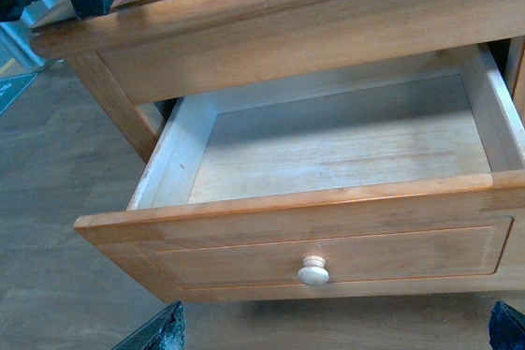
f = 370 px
distance from camera to the drawer located at column 391, row 171: 394 mm.
the drawer located at column 391, row 171 offset from gripper (L/R): Right: 88 mm.
